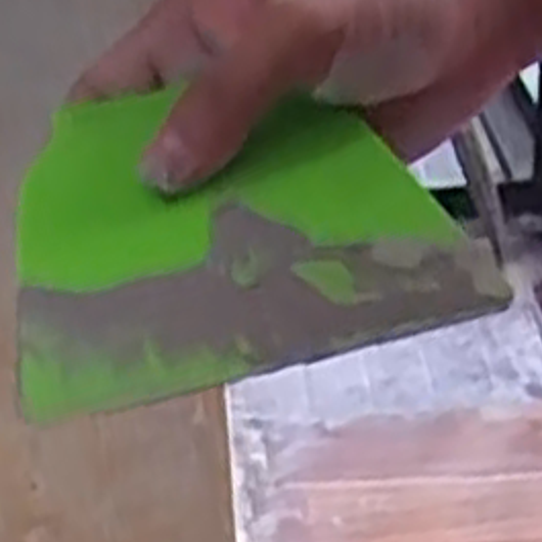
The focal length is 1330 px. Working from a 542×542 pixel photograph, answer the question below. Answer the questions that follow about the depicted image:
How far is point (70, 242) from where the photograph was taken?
0.358 m

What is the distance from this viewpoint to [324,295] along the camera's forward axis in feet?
1.144

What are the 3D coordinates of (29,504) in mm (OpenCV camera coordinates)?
(-116, 112, 629)

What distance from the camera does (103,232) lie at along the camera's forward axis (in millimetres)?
360

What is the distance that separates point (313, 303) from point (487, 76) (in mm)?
109

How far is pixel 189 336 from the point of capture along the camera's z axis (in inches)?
13.28

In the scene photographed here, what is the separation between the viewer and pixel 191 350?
33.3cm

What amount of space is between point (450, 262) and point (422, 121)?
69mm

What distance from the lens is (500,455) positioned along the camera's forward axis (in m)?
0.786

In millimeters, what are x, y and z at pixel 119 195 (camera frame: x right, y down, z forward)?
(-42, -21, 368)

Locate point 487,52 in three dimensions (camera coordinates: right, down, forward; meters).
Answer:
(0.064, -0.064, 0.406)

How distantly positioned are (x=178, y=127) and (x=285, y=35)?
0.124 feet

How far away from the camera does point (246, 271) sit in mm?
353

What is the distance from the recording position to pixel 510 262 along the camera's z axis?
98.7 cm

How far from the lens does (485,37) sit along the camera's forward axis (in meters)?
0.403
